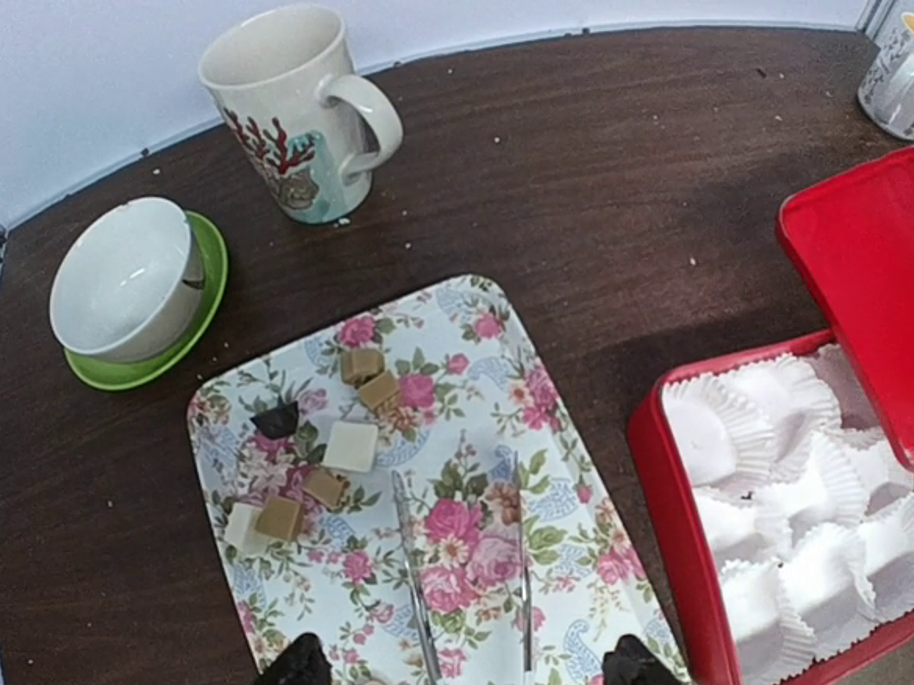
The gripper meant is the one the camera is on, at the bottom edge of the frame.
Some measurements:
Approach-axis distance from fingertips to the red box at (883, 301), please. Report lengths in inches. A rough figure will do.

The red box at (883, 301) is 7 in ahead.

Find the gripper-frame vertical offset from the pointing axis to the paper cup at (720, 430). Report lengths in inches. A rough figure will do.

Move 2 in down.

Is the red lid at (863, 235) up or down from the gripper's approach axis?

Shift up.

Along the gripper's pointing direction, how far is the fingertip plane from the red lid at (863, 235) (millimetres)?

213 mm forward.

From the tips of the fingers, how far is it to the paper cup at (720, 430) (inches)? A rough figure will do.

About 10 in.

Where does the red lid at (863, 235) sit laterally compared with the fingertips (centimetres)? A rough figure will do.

25 cm right, approximately.

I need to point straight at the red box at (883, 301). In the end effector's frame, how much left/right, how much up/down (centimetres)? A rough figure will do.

It's 25 cm right and 4 cm up.

